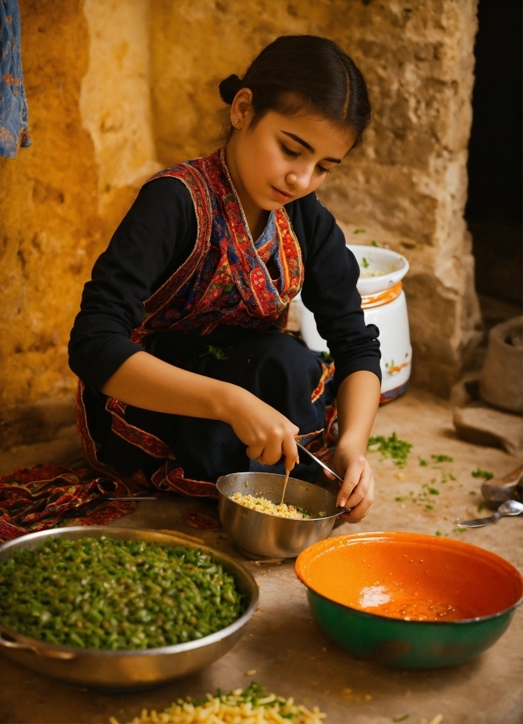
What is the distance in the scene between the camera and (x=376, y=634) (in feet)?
5.78

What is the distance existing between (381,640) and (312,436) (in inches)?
36.8

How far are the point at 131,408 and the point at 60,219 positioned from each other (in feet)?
3.42

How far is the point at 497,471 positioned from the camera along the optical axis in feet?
10.2

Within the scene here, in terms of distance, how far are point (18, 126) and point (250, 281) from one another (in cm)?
76

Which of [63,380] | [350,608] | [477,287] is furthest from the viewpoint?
[477,287]

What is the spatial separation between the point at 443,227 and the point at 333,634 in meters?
2.29

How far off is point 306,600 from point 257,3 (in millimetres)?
2527

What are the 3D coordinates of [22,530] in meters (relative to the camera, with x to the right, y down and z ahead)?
(-0.64, 0.45, 2.30)

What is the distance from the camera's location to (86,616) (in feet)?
5.42

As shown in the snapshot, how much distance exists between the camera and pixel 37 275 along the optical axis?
10.5 feet

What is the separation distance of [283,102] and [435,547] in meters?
1.18

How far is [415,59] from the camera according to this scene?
3514 millimetres

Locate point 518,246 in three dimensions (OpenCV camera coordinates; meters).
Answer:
(1.47, -0.66, 4.90)

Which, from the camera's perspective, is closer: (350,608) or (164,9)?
(350,608)

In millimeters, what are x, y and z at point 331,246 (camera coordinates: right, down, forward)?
(215, -356, 2639)

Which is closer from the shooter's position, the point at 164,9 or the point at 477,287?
the point at 164,9

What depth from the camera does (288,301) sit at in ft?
8.57

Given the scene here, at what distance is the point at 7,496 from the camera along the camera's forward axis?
250 centimetres

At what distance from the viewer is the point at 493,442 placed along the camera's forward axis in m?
3.31

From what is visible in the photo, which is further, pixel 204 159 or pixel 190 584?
pixel 204 159

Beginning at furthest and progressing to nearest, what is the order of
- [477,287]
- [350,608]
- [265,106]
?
[477,287], [265,106], [350,608]

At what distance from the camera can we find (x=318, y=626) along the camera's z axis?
1950 millimetres
